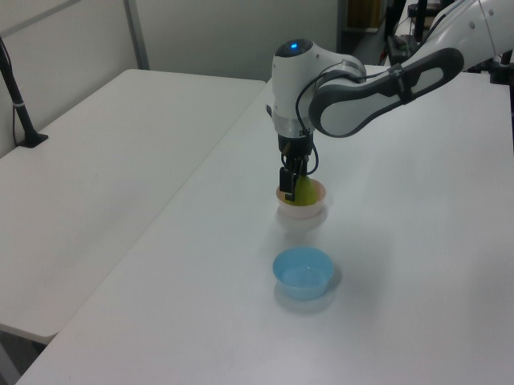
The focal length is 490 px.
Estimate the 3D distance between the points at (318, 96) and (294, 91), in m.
0.08
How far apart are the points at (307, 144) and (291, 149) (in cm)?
3.2
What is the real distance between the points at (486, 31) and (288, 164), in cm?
43.6
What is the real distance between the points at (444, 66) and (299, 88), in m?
0.25
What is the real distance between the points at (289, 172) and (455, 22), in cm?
40.8
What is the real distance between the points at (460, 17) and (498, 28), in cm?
5.9
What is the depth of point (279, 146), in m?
1.02
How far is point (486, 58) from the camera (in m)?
0.80
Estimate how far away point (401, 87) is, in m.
0.79
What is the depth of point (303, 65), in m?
0.87
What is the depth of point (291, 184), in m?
1.01
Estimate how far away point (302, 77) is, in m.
0.88
